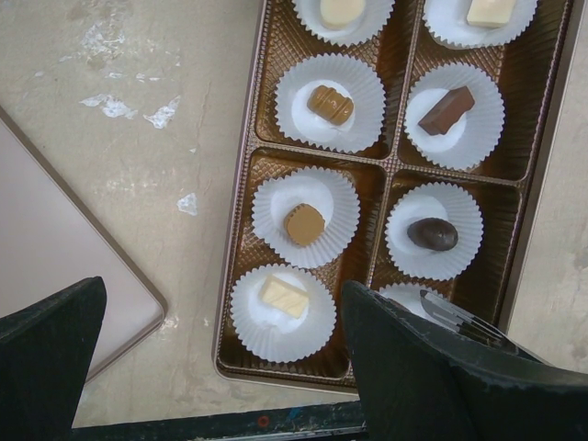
Is the white fluted paper cup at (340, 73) located at a straight-line distance greater than 10 inches from the gripper's fingertips? -> No
Using the white fluted paper cup as the anchor, say whether the brown eight-compartment box at (526, 64) is right or left of it in the image. -> Right
Is the gripper's fingertip position short of the brown eight-compartment box at (526, 64) after moving 10 inches forward? -> No
